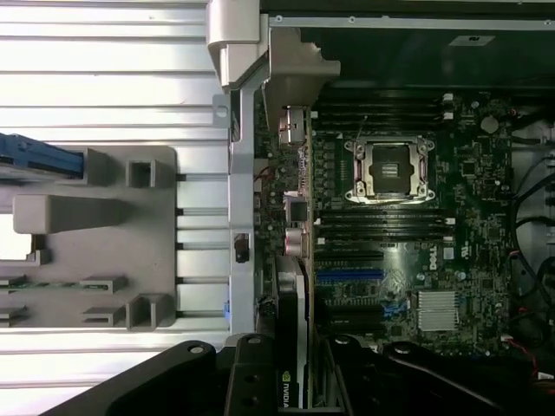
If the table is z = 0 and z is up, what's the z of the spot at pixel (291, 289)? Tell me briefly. Measured up from the table, the spot at pixel (291, 289) is at 0.259 metres.
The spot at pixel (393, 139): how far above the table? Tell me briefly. Relative to the table, the height of the spot at pixel (393, 139) is 0.017 metres.
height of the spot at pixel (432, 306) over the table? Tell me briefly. Measured up from the table, the spot at pixel (432, 306) is at 0.019 metres.
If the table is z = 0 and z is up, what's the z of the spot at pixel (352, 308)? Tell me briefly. Relative to the table, the height of the spot at pixel (352, 308) is 0.015 metres.
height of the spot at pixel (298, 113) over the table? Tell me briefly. Relative to the table, the height of the spot at pixel (298, 113) is 0.250 metres.
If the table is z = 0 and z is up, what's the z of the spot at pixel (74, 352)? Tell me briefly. The spot at pixel (74, 352) is 0.000 metres above the table.
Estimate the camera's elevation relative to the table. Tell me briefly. The lens's height over the table is 0.396 metres.
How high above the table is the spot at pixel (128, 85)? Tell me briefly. The spot at pixel (128, 85) is 0.000 metres above the table.
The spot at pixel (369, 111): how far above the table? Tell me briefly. The spot at pixel (369, 111) is 0.018 metres above the table.
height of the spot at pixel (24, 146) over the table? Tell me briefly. The spot at pixel (24, 146) is 0.128 metres above the table.
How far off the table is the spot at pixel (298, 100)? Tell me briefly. Measured up from the table, the spot at pixel (298, 100) is at 0.253 metres.
